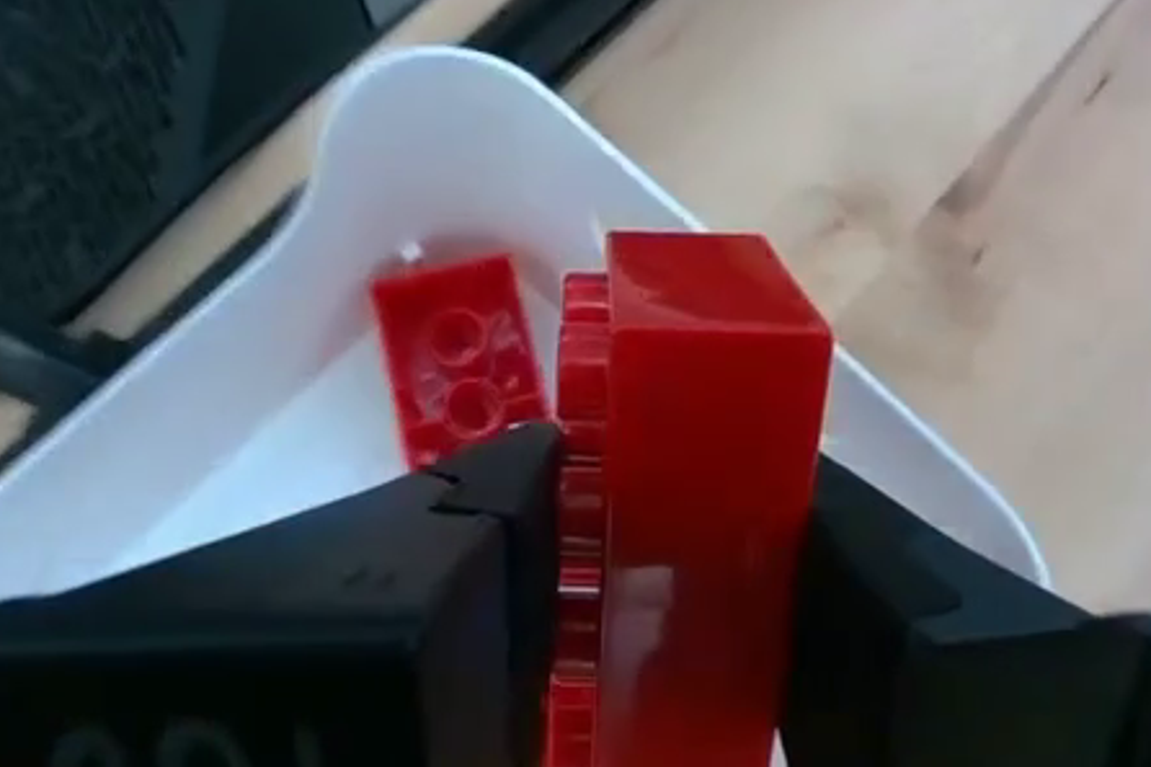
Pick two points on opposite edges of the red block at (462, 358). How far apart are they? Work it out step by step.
Real size ≈ 3.1 cm
Edge pixels: (390, 376), (531, 343)
Apparent size = √((531 − 390)² + (376 − 343)²) = 145 px
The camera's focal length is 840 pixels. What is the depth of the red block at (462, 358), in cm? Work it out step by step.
Depth = focal length × real size / apparent size = 840 × 3.1 / 145 = 18.0 cm
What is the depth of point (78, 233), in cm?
51.1
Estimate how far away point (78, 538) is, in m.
0.17
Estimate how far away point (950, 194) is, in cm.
22.5
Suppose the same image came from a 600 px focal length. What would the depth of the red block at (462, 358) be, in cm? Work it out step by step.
Depth = focal length × real size / apparent size = 600 × 3.1 / 145 = 12.8 cm
